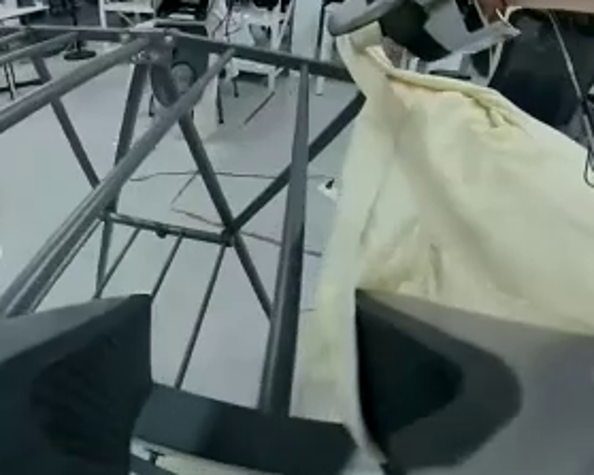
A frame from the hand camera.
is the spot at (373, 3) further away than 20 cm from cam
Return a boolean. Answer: True
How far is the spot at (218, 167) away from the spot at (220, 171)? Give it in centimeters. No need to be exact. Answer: About 4 cm
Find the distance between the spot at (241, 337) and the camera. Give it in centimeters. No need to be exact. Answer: About 108 cm
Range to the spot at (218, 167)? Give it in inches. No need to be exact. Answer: About 66 in
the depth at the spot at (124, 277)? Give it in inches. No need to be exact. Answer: About 44 in
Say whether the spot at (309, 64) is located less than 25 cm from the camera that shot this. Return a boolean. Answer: False
